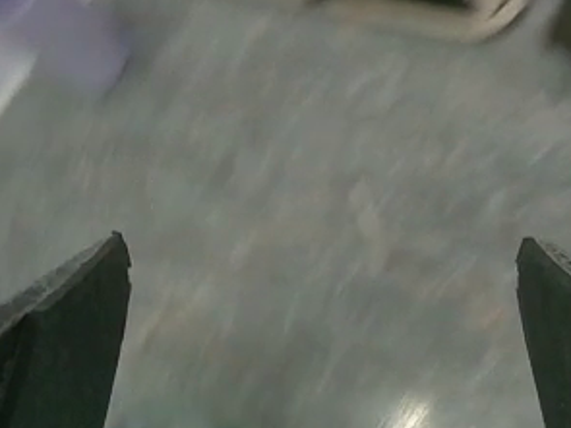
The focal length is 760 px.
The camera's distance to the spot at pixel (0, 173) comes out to 67.7 centimeters.
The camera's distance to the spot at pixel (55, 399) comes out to 11.4 centimeters.
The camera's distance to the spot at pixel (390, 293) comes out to 50.1 centimeters.
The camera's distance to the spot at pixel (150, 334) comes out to 55.9 centimeters.
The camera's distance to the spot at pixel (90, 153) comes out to 64.6 centimeters.
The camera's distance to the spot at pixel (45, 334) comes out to 10.9 centimeters.
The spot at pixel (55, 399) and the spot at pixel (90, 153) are 55.4 centimeters apart.
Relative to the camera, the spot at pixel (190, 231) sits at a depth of 57.9 centimeters.
